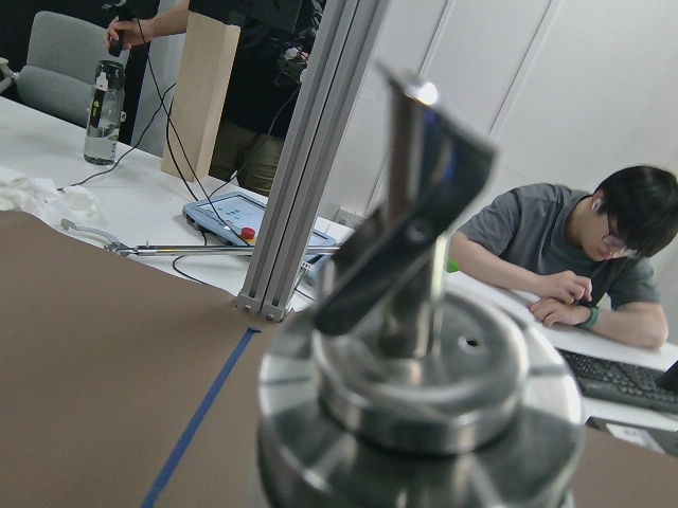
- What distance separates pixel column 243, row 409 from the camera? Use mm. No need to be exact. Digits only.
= 504
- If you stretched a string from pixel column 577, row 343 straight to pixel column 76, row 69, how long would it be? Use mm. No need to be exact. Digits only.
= 2302
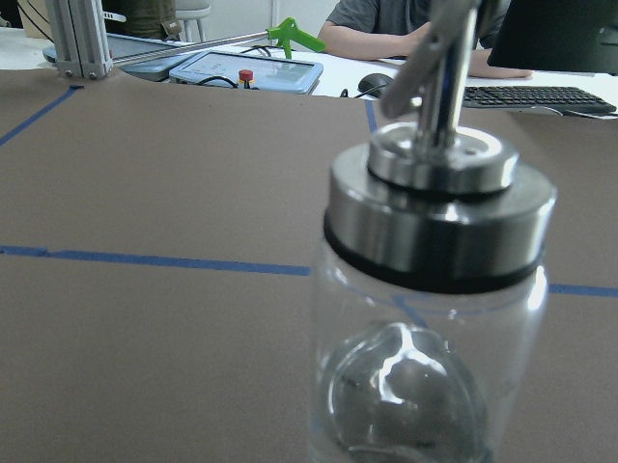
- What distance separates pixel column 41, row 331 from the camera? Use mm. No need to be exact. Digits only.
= 265
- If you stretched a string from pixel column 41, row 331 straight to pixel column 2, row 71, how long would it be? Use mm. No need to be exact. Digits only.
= 543
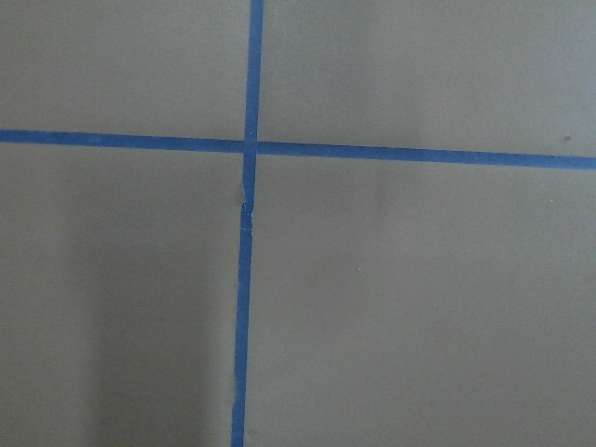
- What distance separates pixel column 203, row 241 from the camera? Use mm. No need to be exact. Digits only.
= 338
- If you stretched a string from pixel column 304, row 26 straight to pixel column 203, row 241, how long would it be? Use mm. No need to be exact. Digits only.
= 188
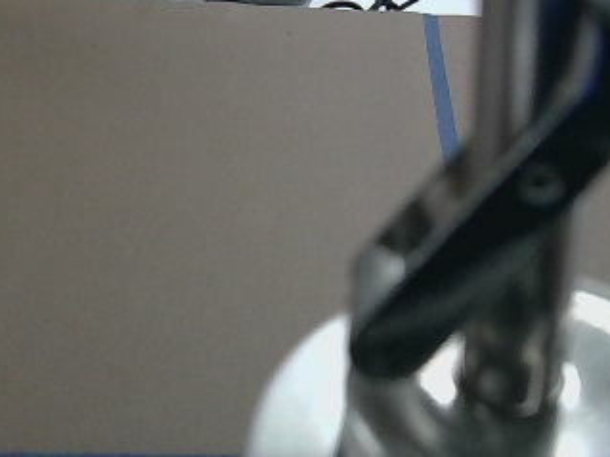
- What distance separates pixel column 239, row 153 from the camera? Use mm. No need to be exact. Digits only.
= 466
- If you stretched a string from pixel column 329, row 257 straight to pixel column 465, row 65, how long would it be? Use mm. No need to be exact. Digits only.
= 219
